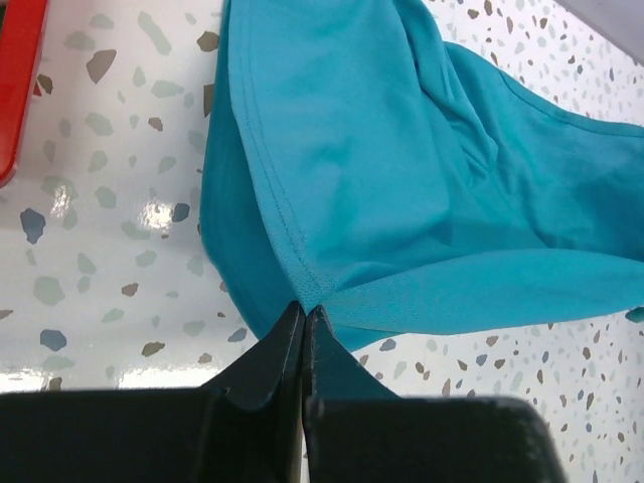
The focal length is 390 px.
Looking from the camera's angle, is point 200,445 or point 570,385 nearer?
point 200,445

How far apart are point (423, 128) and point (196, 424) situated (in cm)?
37.5

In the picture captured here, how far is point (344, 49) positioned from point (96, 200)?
9.55 inches

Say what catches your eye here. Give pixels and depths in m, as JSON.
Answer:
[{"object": "table", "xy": [111, 201], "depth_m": 0.265}]

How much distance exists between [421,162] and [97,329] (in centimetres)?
29.6

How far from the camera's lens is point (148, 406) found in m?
0.033

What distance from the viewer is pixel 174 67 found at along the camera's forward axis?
288 millimetres

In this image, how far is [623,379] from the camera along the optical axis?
1.935ft

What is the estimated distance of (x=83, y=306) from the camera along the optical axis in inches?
10.05

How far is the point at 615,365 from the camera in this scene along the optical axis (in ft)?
1.902

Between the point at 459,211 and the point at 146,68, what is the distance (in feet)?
0.970

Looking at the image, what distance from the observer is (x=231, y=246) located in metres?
0.276

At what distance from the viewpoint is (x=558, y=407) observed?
0.508 meters

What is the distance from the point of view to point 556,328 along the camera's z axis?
51.1cm

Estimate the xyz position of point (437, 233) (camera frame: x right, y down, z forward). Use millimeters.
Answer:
(102, -10, 367)

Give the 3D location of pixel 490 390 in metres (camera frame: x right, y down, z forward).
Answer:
(0.185, 0.167, 0.444)

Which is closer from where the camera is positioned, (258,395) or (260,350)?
(258,395)

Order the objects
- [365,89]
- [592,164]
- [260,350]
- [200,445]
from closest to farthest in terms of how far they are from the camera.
[200,445]
[260,350]
[365,89]
[592,164]
